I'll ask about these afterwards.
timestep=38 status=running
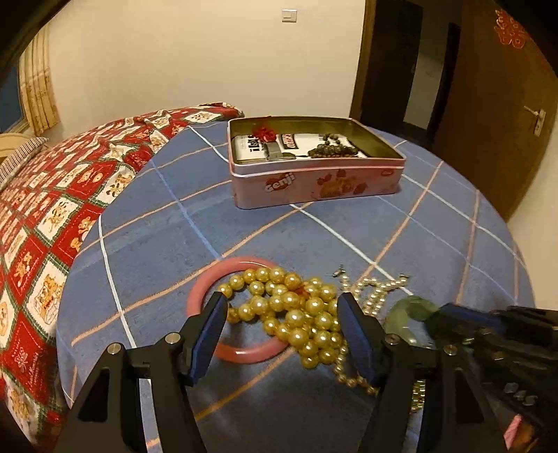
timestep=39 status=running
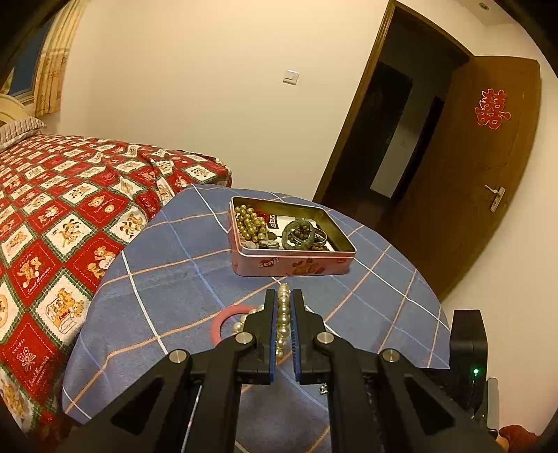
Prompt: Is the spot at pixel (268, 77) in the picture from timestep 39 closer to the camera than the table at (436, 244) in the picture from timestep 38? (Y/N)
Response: N

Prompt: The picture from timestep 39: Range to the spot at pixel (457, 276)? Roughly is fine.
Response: 922 mm

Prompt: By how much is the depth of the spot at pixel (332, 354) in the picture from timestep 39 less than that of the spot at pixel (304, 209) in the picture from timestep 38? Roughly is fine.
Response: 140 mm

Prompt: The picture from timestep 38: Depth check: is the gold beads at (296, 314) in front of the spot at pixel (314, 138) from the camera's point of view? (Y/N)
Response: Y

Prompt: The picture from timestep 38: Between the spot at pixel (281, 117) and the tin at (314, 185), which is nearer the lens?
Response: the tin at (314, 185)

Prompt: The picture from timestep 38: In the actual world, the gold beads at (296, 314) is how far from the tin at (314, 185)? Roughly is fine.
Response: 135 mm

